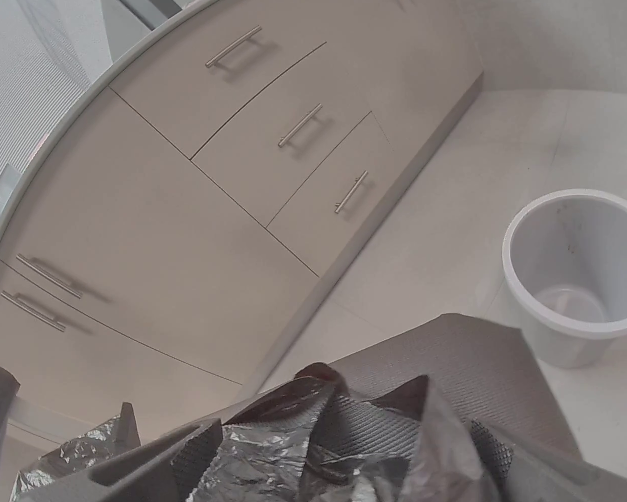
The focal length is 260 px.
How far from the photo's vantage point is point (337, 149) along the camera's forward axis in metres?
0.677

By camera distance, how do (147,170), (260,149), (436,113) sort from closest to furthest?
(147,170) < (260,149) < (436,113)

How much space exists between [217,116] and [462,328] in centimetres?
57.2

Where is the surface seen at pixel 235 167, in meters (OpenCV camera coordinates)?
(-0.167, -0.181, 0.551)

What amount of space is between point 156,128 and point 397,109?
2.165 feet

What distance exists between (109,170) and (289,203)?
0.389 meters

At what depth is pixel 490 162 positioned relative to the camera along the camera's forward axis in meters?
0.762

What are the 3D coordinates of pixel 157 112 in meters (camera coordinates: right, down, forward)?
(-0.296, -0.270, 0.444)

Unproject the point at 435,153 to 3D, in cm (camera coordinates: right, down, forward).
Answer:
(47.6, -40.3, 97.3)

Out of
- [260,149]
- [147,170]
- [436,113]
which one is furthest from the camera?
[436,113]

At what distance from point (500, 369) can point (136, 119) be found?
0.612 m

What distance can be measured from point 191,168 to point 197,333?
1.191 ft

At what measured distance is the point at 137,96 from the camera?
0.416 m

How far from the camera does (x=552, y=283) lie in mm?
400

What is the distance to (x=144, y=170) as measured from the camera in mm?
456

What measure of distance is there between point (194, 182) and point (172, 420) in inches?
23.39

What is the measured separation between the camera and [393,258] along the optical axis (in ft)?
2.528

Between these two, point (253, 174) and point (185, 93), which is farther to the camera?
point (253, 174)

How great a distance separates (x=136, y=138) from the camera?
1.427 feet

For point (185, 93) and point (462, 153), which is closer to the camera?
point (185, 93)

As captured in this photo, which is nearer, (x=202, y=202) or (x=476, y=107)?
(x=202, y=202)

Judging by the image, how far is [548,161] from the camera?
61.3 cm

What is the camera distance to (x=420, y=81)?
777 millimetres
